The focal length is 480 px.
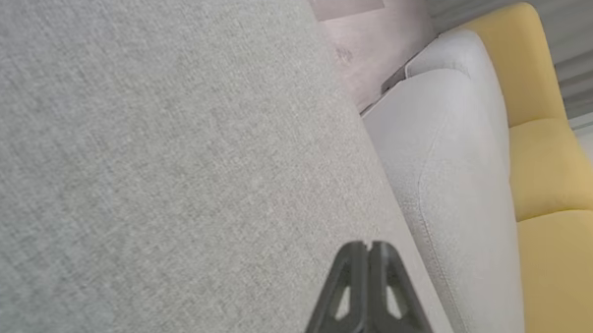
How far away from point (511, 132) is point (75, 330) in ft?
8.98

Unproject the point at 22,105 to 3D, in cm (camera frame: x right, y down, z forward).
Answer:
(-7.2, -1.6, 13.9)

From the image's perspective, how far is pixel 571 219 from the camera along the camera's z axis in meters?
1.49

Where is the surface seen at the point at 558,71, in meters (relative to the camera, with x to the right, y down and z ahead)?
(1.854, -0.692, 3.274)

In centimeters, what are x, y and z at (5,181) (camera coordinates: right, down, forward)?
(-7.2, 0.4, 12.8)

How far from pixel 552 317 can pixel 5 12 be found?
4.059 ft

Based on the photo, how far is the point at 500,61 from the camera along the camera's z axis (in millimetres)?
2579

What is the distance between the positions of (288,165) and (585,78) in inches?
144.36

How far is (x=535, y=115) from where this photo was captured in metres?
2.58

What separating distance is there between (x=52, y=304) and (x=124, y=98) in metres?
0.07

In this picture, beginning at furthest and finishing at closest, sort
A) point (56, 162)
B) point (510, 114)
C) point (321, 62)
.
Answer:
1. point (510, 114)
2. point (321, 62)
3. point (56, 162)

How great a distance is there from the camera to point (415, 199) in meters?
0.63

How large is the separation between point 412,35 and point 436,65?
997 millimetres

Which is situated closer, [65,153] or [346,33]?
[65,153]

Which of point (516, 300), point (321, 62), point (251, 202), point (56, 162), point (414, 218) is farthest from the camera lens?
point (516, 300)

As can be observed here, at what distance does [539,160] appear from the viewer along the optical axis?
6.568ft

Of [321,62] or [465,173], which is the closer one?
[321,62]

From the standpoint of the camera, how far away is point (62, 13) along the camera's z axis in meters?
0.16

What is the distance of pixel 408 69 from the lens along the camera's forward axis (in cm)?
179.2

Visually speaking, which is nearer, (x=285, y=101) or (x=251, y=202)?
(x=251, y=202)

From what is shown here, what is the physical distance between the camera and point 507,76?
2.58 meters

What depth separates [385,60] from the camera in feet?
6.62

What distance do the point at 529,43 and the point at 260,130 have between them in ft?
8.77
